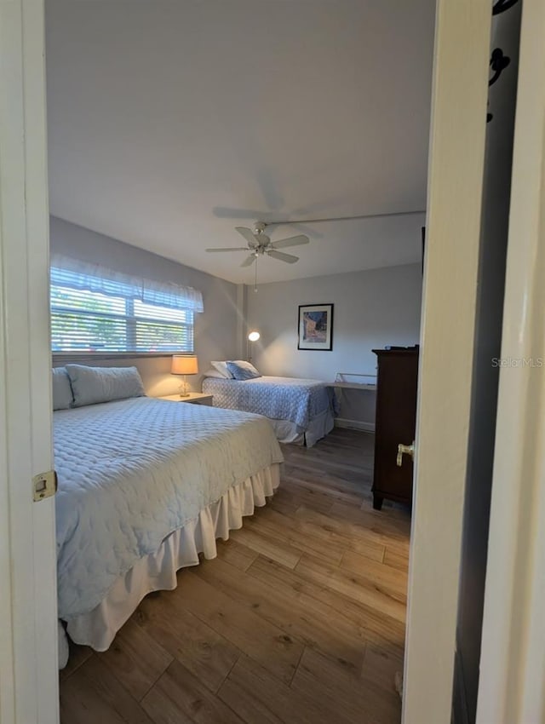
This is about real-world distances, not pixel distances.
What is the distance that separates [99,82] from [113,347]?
2.46m

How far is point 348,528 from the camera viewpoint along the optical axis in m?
1.88

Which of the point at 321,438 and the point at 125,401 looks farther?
the point at 321,438

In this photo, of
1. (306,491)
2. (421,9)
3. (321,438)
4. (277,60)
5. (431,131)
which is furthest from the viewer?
(321,438)

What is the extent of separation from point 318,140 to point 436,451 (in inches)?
74.9

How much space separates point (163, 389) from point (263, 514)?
7.81 ft

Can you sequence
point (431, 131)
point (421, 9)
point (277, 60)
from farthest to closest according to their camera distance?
point (277, 60), point (421, 9), point (431, 131)

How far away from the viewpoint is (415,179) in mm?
1962

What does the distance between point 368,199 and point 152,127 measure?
5.22ft

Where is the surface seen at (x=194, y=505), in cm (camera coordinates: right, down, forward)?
(-41, 76, 149)

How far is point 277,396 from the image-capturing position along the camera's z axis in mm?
3617

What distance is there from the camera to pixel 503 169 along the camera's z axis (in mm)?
484

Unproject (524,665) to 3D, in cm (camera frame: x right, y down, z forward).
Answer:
(26, 31, 29)

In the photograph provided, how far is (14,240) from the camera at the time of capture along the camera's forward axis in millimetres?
555

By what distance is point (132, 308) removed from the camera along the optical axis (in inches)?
134

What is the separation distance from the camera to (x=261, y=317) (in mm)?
5051

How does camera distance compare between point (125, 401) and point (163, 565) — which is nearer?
point (163, 565)

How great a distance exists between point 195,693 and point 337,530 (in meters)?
1.12

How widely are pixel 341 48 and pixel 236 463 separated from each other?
6.90ft

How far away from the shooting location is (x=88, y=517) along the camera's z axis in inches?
41.5

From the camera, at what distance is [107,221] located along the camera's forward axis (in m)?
2.73

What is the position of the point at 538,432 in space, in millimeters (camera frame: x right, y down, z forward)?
(272, 72, 287)

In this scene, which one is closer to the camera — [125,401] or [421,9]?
[421,9]
